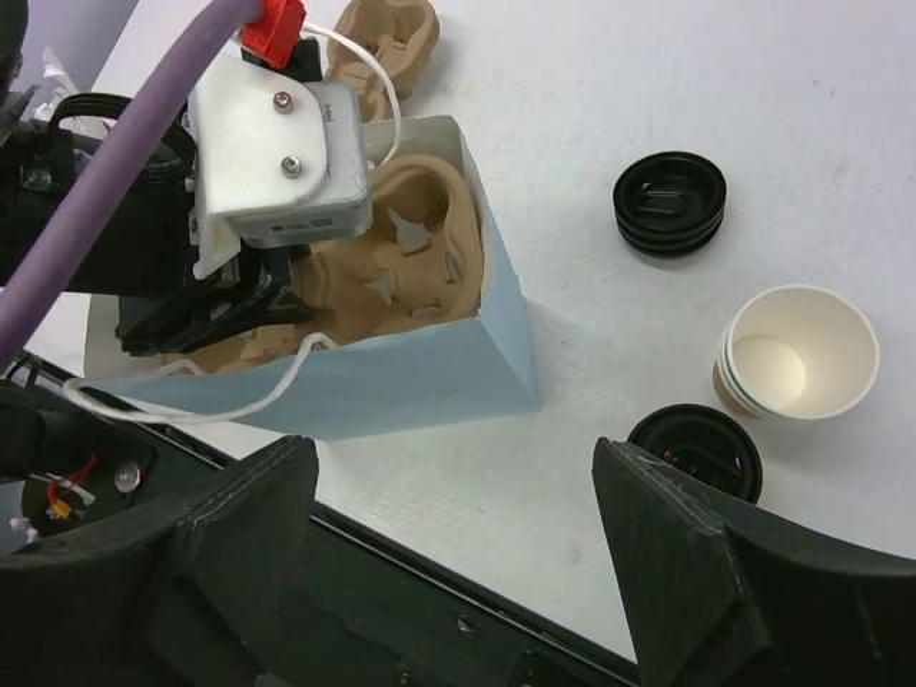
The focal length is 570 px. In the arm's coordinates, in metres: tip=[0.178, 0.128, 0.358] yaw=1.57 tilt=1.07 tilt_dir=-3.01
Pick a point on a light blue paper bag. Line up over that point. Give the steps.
Light blue paper bag: pixel (460, 371)
Where the gripper would land: (543, 437)
Error right in the image: about -0.033 m
Error up in the image: about 0.035 m
Image right, in the arm's axes = (cos(yaw), sin(yaw)) = (cos(1.57), sin(1.57)) = (0.001, 1.000)
Image up, in the arm's axes = (-sin(yaw), cos(yaw)) = (-1.000, 0.001)
Move = error right * image right + error up * image up = -0.033 * (0.001, 1.000) + 0.035 * (-1.000, 0.001) = (-0.035, -0.033) m
Target = tip + move = (0.178, 0.128) + (-0.035, -0.033) = (0.143, 0.095) m
Distance to move = sqrt((-0.035)^2 + (-0.033)^2) = 0.048 m
Lined up before the move (within 0.02 m)? 0.048 >= 0.02, so no
